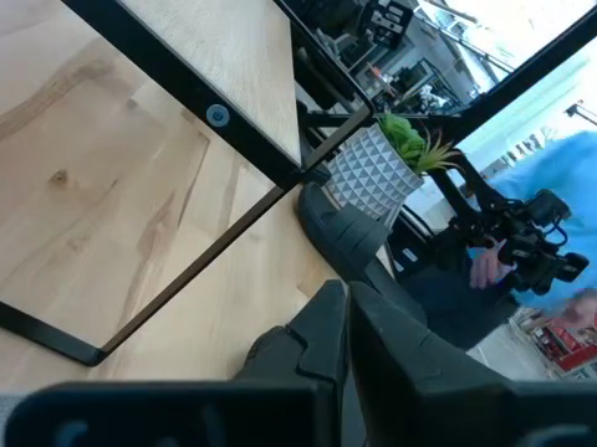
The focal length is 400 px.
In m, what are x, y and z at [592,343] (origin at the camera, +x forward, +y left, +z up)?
(3.182, -2.404, -0.982)

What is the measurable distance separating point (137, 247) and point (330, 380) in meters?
0.243

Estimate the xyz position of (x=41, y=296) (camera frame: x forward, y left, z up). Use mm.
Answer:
(205, 130, -37)

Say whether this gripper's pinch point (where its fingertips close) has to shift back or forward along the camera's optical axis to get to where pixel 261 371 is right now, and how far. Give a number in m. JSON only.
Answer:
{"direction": "back", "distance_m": 0.050}

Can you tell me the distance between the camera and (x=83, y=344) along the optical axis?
0.676ft

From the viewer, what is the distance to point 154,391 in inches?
1.34

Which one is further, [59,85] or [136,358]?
[59,85]

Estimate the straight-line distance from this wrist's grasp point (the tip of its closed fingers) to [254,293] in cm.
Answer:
23.5

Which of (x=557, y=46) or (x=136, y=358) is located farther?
(x=557, y=46)

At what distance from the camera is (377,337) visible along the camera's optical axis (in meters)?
0.073

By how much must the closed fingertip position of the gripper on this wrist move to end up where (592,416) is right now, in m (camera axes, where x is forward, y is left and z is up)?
(-0.075, -0.012, 0.003)

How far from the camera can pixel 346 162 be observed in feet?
2.108

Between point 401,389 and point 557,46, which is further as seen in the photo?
point 557,46

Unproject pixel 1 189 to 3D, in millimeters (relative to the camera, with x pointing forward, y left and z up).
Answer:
(224, 163, 19)

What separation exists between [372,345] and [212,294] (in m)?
0.236

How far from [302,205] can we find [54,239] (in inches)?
12.15

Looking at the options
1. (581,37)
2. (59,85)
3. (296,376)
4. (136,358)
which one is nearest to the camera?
(296,376)

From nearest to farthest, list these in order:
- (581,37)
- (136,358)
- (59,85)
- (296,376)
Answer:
1. (296,376)
2. (136,358)
3. (59,85)
4. (581,37)

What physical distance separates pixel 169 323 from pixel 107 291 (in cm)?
4.2

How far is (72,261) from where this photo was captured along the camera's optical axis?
229 mm

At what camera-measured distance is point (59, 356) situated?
0.194 meters

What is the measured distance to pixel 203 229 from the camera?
0.336 meters

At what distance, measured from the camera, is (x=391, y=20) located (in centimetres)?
54.8

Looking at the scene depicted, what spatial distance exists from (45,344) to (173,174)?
18.7 cm

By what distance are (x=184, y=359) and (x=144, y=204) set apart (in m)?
0.120

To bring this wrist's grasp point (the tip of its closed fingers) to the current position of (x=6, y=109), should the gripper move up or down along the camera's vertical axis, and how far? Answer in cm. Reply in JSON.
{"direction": "up", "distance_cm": 9.2}

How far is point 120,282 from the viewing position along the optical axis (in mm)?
245
